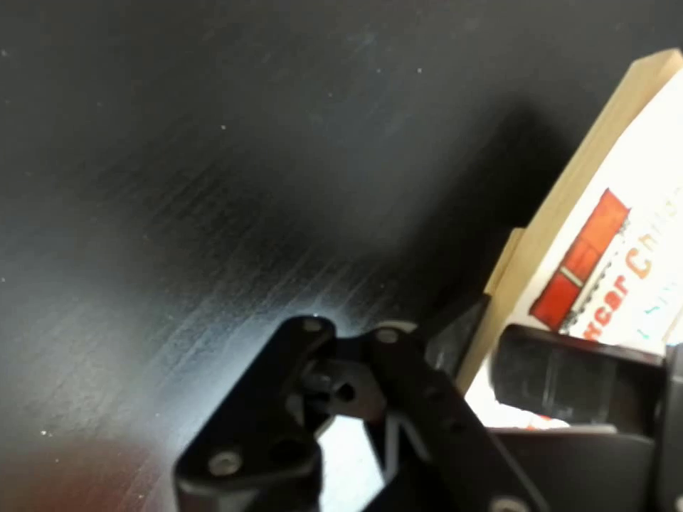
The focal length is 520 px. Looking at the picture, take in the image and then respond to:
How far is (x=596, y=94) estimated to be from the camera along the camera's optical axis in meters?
0.197

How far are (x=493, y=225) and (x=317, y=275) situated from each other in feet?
0.226

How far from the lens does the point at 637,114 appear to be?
143 mm

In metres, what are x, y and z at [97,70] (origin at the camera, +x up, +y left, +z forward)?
(0.052, 0.068, 0.152)

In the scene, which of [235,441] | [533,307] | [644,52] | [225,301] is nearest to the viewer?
[235,441]

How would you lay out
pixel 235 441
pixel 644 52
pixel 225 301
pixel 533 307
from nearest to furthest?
pixel 235 441, pixel 533 307, pixel 225 301, pixel 644 52

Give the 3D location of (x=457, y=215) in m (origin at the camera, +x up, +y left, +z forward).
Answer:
(0.015, -0.042, 0.187)

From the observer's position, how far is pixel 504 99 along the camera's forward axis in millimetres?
187

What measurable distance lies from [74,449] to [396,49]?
0.531ft

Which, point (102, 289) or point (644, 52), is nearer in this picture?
point (102, 289)

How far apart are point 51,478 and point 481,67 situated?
19.2 centimetres

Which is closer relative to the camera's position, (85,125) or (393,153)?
(85,125)

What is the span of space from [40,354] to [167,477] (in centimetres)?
9.7

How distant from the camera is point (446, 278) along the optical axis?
189 millimetres

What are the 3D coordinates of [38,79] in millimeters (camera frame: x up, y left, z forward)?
(48, 83, 148)

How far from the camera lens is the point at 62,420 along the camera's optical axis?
0.529 ft

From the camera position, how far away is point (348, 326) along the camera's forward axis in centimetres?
18.1

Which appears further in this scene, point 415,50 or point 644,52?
point 644,52

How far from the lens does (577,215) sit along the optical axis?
0.145 meters

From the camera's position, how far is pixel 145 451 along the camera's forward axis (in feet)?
0.554

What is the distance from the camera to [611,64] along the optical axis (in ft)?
0.646

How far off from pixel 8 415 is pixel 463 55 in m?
0.182

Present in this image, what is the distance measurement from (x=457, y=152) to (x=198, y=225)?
92 mm
